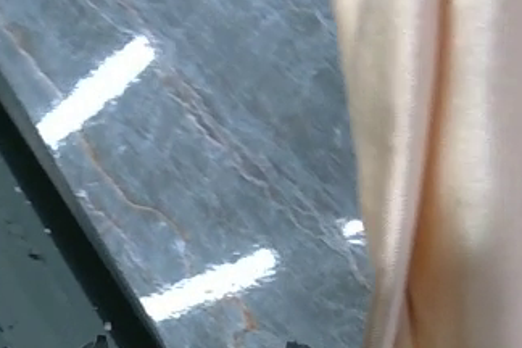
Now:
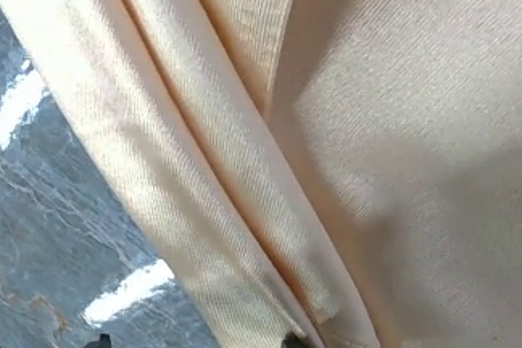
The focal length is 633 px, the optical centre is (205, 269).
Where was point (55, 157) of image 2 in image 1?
[311, 154]
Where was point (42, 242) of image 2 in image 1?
[259, 239]
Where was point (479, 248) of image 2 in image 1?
out of view
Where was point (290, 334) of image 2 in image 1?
moved
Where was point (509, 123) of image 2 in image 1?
out of view
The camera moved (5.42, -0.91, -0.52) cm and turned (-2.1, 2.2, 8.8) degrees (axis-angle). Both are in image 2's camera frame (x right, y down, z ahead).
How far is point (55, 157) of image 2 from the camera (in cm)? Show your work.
In image 1: (311, 154)
Lens distortion: small
Without the rotation = (311, 154) rotated by (2.1, -2.2, -8.8) degrees = (266, 118)
Parallax in x = 266 - 55 = 211 px
Pixels from centre = 266 - 205 = 61 px
Depth = (focal length * move right - pixels from centre * move ahead) / parallax = (633 * 5.42 - 61 * (-0.52)) / 211 = (3430.86 - (-31.72)) / 211 = 3462.58 / 211 = 16.4 cm
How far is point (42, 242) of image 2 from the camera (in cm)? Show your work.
In image 1: (259, 239)
Lens distortion: small
Without the rotation = (259, 239) rotated by (2.1, -2.2, -8.8) degrees = (228, 210)
Parallax in x = 228 - 42 = 186 px
Pixels from centre = 228 - 205 = 23 px
Depth = (focal length * move right - pixels from centre * move ahead) / parallax = (633 * 5.42 - 23 * (-0.52)) / 186 = (3430.86 - (-11.96)) / 186 = 3442.82 / 186 = 18.5 cm
